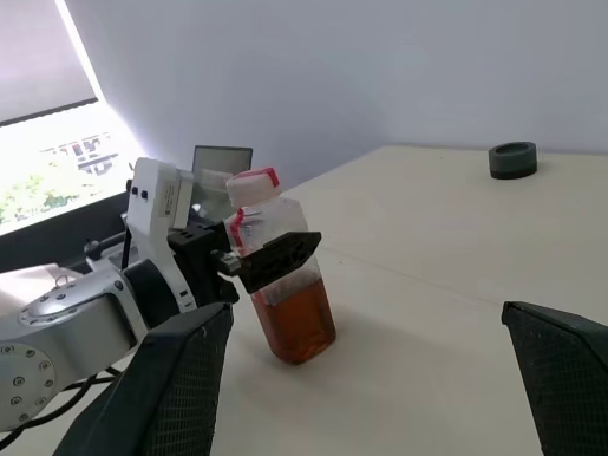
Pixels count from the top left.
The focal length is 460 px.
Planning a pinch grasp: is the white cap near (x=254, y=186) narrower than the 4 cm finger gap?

yes

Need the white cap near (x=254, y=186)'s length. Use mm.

37 mm.

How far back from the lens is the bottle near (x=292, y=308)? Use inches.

Around 14.7 in.

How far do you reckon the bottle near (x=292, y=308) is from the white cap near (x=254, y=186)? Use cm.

Best guess: 10.3 cm.

